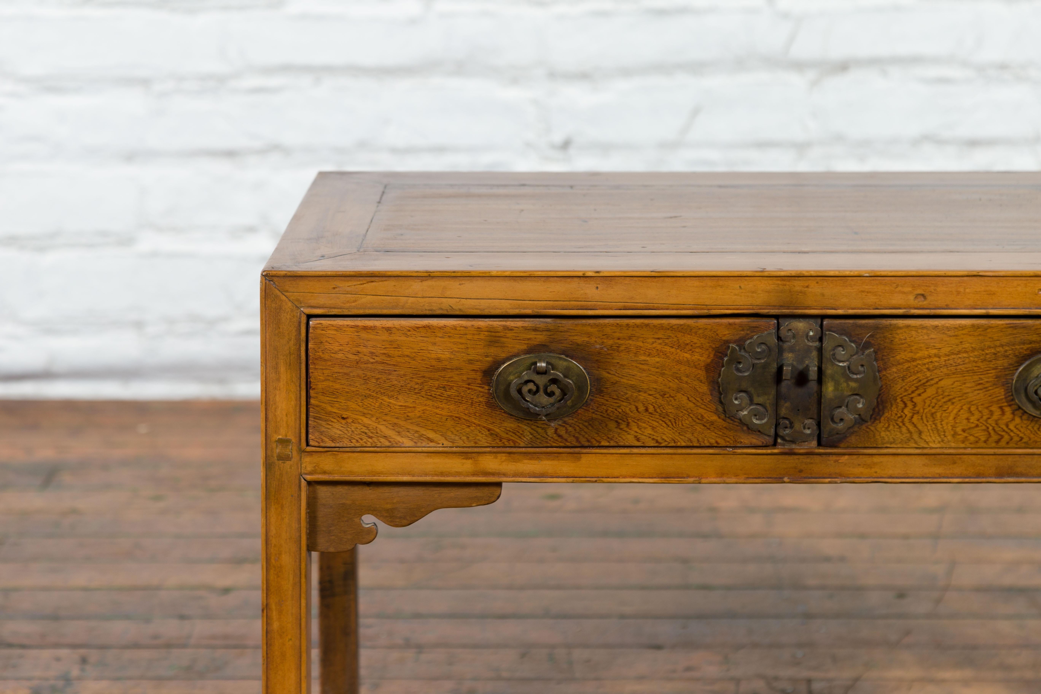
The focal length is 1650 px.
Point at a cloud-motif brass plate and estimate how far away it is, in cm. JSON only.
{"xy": [540, 386], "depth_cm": 137.9}
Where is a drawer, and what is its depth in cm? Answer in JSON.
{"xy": [469, 359], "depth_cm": 138.6}
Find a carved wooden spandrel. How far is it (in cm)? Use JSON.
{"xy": [380, 505], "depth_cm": 142.7}
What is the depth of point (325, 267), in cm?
136.5
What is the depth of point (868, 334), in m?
1.37
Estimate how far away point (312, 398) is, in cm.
138.7
